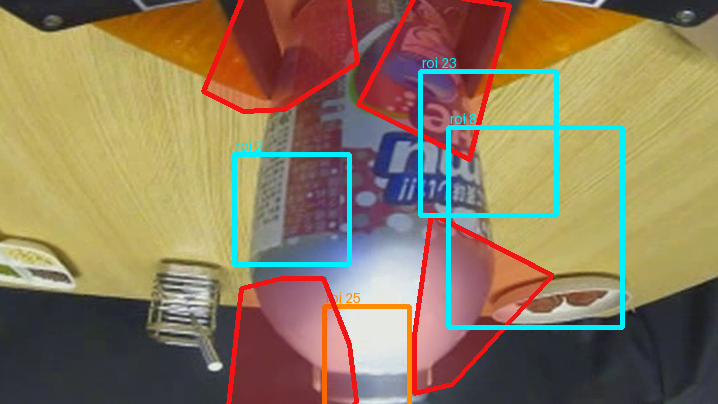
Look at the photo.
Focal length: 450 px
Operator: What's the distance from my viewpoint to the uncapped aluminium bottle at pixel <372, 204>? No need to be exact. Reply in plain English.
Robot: About 10 centimeters from the camera.
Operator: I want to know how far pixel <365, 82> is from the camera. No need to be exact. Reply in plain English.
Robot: About 12 centimeters from the camera.
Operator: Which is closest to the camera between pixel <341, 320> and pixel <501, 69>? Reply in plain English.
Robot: Pixel <341, 320> is nearer the lens.
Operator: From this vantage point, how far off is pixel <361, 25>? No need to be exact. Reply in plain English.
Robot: Somewhere near 13 centimeters.
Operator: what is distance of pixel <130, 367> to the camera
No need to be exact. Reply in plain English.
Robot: Approximately 64 centimeters.
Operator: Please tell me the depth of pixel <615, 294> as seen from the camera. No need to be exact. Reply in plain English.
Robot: I'd estimate 59 centimeters.
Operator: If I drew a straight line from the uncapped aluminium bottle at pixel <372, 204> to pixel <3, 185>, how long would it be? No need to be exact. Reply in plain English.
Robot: That's roughly 38 centimeters.
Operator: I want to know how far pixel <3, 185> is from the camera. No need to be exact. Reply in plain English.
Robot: The depth is 30 centimeters.
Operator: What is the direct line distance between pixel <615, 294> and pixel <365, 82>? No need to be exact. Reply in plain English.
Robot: About 64 centimeters.
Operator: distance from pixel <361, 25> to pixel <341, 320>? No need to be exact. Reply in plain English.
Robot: 10 centimeters or so.
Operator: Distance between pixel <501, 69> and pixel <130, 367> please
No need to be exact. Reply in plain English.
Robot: ~77 centimeters
